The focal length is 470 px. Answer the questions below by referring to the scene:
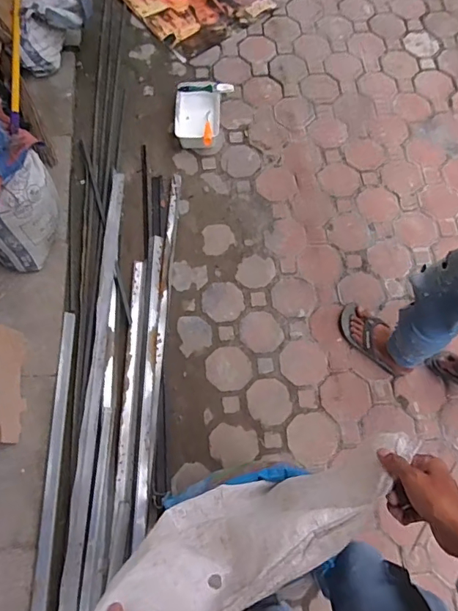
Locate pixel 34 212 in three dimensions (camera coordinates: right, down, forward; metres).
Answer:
(-0.557, -0.265, 1.340)

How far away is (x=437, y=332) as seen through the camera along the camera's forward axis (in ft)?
3.277

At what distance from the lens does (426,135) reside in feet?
5.749

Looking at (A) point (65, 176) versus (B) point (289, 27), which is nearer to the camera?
(A) point (65, 176)

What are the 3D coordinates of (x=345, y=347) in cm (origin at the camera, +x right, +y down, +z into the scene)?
(35.1, 12.8, 142.3)

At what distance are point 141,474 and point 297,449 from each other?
440 millimetres

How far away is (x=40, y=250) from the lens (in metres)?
1.416

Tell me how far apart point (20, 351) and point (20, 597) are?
2.066 ft

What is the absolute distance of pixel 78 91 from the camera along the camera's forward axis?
176.1 centimetres

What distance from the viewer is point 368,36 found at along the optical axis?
1920mm

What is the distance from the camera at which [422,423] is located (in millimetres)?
1361

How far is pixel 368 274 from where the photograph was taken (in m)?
1.554

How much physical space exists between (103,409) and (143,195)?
2.405 ft

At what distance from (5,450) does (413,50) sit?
2045 millimetres

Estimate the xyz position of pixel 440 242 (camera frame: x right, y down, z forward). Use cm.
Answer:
(69.1, -20.7, 156.4)

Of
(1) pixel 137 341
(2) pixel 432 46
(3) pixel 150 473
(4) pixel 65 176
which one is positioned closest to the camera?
(3) pixel 150 473

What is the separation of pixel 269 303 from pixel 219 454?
0.488 meters

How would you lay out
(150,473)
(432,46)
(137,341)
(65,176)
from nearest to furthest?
(150,473), (137,341), (65,176), (432,46)

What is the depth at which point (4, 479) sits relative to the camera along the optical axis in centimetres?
122.6

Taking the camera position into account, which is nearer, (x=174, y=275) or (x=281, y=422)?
(x=281, y=422)

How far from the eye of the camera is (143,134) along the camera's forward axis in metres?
1.709

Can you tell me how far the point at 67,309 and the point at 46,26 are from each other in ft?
3.437
